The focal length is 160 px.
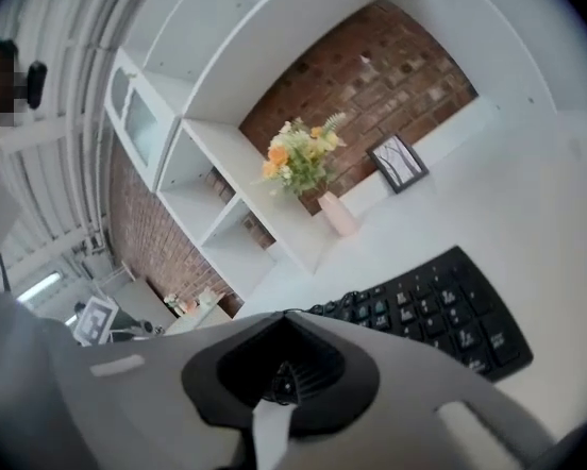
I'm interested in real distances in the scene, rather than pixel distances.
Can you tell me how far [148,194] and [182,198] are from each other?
857mm

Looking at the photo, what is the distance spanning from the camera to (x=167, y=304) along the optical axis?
70.32 inches

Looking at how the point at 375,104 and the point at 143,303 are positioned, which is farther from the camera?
the point at 143,303

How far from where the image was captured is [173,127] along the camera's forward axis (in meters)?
0.30

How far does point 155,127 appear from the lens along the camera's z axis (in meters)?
0.31

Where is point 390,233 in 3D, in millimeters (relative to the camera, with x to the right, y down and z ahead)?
(187, -3, 286)

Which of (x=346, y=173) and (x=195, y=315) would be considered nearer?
(x=346, y=173)

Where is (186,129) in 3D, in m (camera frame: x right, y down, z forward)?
(-0.255, -0.257, 0.302)

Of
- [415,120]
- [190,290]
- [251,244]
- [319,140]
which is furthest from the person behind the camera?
[190,290]

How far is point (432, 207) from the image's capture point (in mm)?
242

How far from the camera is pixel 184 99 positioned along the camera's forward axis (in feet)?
1.09

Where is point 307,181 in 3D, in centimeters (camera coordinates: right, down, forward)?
(3.0, -10.9, 31.9)

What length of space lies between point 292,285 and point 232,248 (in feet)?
0.94

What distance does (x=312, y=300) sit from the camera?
28.7cm

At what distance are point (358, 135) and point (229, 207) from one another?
1.528 feet

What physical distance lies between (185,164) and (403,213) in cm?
62.0

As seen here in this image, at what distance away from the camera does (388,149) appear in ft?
1.26

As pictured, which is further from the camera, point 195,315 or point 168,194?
point 195,315

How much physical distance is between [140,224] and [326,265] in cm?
176.8

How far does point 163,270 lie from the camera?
1.40m

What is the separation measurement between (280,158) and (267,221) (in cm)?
13.0

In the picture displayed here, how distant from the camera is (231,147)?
384 mm

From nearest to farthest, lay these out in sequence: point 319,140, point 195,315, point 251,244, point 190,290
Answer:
1. point 319,140
2. point 251,244
3. point 195,315
4. point 190,290
